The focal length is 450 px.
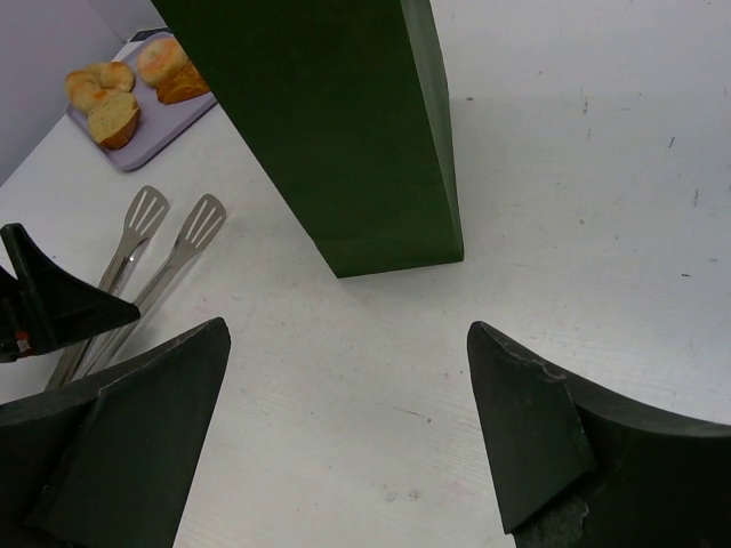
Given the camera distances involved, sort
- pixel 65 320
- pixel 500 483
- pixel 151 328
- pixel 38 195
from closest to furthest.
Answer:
1. pixel 500 483
2. pixel 65 320
3. pixel 151 328
4. pixel 38 195

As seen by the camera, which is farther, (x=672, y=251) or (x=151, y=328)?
(x=151, y=328)

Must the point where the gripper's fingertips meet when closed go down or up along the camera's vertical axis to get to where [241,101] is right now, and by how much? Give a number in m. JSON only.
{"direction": "up", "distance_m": 0.113}

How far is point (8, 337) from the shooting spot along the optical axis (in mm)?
336

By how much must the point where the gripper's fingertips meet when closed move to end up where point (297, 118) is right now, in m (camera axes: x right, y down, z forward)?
(-0.032, -0.107, 0.099)

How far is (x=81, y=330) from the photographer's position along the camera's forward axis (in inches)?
14.42

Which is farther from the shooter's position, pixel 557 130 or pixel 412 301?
pixel 557 130

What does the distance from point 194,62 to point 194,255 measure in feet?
0.928

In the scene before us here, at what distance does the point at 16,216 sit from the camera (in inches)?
25.27

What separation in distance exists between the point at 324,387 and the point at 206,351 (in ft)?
0.742

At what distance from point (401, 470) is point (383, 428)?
0.031 metres

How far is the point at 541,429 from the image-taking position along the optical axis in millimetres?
90

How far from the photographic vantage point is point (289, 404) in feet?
1.147

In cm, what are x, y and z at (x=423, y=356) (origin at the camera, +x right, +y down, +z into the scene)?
(4.3, 5.7, 33.5)

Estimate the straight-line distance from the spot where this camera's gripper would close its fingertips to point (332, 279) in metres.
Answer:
0.252

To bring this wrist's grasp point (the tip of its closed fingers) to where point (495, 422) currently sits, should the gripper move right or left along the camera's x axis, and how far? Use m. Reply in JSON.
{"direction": "right", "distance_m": 0.041}

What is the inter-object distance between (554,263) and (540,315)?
46mm

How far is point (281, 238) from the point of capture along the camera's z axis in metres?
0.446

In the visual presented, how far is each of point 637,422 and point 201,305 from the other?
417 mm

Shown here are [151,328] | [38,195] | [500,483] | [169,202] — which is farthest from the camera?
[38,195]

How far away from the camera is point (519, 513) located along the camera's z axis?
102 millimetres

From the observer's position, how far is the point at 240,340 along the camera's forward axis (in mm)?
397

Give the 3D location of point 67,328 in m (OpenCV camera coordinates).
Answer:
(-0.241, 0.038, 0.358)

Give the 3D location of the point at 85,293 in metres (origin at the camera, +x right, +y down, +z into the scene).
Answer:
(-0.234, 0.011, 0.369)

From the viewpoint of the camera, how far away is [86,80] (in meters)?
0.710

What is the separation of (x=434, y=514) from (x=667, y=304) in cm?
20.8

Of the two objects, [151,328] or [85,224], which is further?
[85,224]
